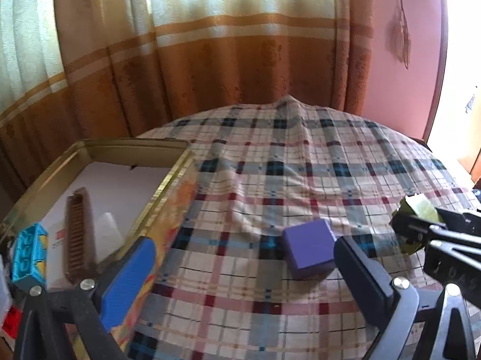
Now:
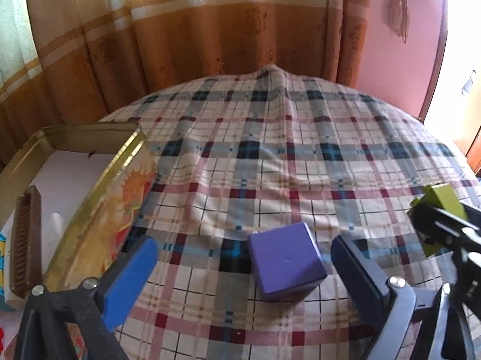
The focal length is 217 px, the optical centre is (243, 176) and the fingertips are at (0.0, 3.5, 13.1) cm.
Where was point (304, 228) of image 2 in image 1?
[324, 223]
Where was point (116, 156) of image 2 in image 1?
[175, 166]
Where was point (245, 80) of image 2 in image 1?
[266, 110]
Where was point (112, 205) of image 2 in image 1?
[169, 207]
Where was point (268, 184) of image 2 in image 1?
[293, 194]
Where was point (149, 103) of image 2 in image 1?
[182, 126]
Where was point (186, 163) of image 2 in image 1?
[224, 178]
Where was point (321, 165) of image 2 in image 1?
[334, 180]
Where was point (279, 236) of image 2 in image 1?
[306, 229]
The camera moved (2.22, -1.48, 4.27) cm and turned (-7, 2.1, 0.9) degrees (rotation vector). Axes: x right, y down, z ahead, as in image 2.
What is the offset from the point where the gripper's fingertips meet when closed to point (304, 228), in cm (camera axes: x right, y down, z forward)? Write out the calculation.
Match in image 1: (324, 223)
Lens distortion: small
With the camera's turn undone = (324, 223) rotated by (7, -2.1, -0.9) degrees = (314, 194)
Shift in y = 194 - 228 = -34 px
Pixels from centre = 194 - 176 = 18 px
Depth = (focal length * move down - pixels from centre * move ahead) / shift = (217 * (-1.48) - 18 * 4.27) / (-34) = (-321.16 - 76.86) / (-34) = -398.02 / (-34) = 11.7 cm
Right of the camera ~ 3.5 cm
Down from the camera ~ 2.9 cm
From the fingertips = (right, down, depth) - fingertips = (3.5, 2.9, 11.7) - (0.0, 3.5, 13.1) = (3.5, -0.6, -1.4) cm
Is that point where the fingertips would close? maybe
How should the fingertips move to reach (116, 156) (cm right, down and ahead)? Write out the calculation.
Match in image 1: (175, 166)
Lens distortion: too large to triangulate
Depth ~ 12.8 cm
Right of the camera ~ -8.6 cm
Down from the camera ~ -1.3 cm
From the fingertips = (right, down, depth) - fingertips = (-8.6, -1.3, 12.8) - (0.0, 3.5, 13.1) = (-8.6, -4.8, -0.3) cm
Is that point where the fingertips would close? no
